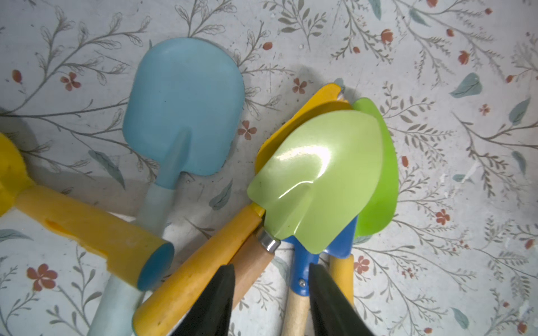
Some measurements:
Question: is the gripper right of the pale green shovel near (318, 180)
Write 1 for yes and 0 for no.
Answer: 0

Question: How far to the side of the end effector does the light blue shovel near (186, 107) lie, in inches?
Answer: 2.2 inches left

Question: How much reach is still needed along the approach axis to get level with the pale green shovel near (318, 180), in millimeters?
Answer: Roughly 49 millimeters

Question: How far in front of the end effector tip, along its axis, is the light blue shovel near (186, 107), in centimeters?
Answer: Roughly 7.3 centimeters

